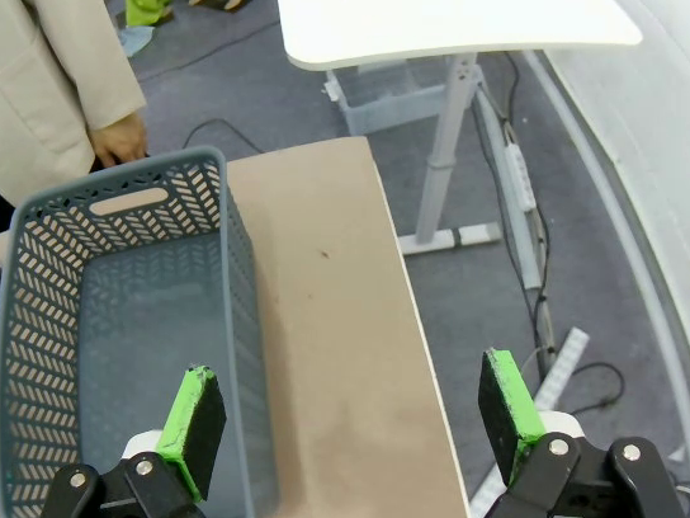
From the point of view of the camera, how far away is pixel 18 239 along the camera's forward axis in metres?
0.356

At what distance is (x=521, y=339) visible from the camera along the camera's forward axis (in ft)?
4.323

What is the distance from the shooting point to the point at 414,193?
1.545 m

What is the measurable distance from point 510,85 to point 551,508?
1.941m

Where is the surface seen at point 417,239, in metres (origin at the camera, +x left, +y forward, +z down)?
(-0.222, 1.402, -0.060)

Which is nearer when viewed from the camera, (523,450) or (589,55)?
(523,450)

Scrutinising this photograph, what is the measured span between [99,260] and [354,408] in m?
0.321

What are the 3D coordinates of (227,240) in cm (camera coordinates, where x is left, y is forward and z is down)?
(8.5, 32.9, -1.3)

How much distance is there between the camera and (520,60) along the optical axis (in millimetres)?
1807

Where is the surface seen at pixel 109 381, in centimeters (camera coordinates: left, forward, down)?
(23.8, 41.5, 12.2)

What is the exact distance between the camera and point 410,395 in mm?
395

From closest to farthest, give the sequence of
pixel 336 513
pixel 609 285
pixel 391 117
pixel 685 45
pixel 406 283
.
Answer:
pixel 336 513 → pixel 406 283 → pixel 685 45 → pixel 609 285 → pixel 391 117

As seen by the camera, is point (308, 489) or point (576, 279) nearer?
point (308, 489)

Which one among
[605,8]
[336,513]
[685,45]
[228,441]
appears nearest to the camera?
[336,513]

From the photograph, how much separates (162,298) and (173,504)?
1.300 feet

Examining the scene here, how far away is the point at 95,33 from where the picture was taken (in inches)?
20.96

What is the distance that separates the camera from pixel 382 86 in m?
1.710

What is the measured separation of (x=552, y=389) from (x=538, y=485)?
4.353ft

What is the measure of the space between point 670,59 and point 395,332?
48.75 inches

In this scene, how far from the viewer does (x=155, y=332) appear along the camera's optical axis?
434 millimetres

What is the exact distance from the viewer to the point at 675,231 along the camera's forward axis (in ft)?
3.917

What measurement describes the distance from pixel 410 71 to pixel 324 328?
5.116ft

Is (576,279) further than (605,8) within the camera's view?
Yes
